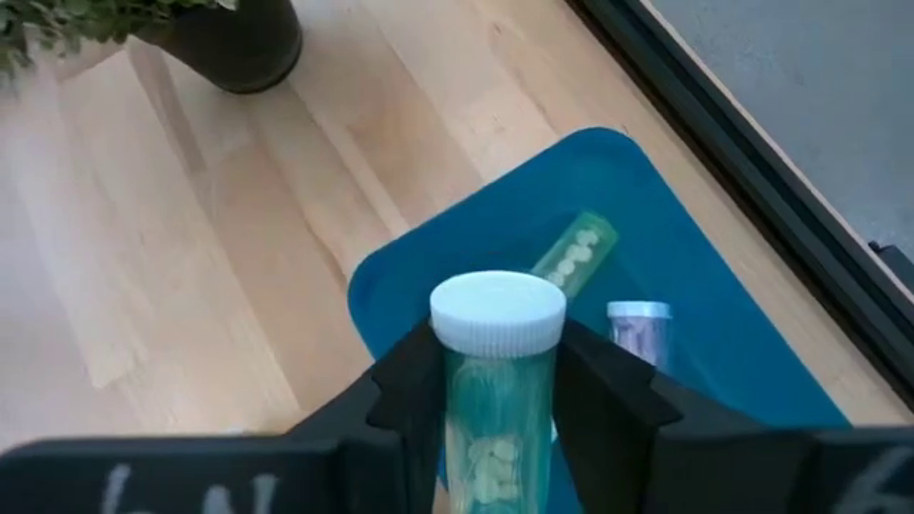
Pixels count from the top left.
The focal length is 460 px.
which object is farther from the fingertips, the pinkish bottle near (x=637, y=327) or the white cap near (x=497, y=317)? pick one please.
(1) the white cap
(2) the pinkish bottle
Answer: 2
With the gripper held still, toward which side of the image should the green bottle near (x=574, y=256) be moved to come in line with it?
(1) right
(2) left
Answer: 2
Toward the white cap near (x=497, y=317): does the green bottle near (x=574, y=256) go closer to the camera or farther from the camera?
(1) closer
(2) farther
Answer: 1
